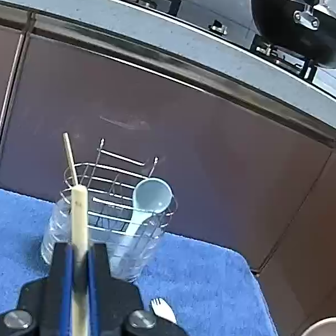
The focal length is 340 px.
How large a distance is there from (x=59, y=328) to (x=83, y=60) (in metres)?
0.44

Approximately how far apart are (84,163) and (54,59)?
0.563 feet

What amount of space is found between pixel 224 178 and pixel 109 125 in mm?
218

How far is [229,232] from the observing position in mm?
650

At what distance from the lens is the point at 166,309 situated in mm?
444

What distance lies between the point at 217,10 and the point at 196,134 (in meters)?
0.64

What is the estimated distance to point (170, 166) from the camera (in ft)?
1.84

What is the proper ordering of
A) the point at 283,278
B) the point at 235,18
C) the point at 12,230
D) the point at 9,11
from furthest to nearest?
the point at 235,18
the point at 283,278
the point at 12,230
the point at 9,11

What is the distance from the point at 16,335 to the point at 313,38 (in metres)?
0.81

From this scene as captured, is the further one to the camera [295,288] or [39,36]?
[295,288]

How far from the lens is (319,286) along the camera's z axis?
2.604 feet

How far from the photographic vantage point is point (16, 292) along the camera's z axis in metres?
0.37

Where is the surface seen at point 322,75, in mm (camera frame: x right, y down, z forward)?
(591, -327, 1152)

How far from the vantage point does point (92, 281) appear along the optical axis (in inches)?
3.71

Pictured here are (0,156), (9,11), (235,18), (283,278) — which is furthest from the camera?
(235,18)

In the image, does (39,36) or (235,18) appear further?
(235,18)

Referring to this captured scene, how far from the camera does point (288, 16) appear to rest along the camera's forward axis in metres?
0.69

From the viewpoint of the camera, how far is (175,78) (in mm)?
495

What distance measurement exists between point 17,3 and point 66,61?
111 millimetres

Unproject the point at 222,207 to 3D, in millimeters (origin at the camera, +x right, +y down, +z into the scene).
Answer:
(100, 70, 618)

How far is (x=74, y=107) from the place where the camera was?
49.1 cm

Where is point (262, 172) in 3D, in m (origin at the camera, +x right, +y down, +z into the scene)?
(0.169, 0.008, 0.598)

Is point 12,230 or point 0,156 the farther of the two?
point 0,156
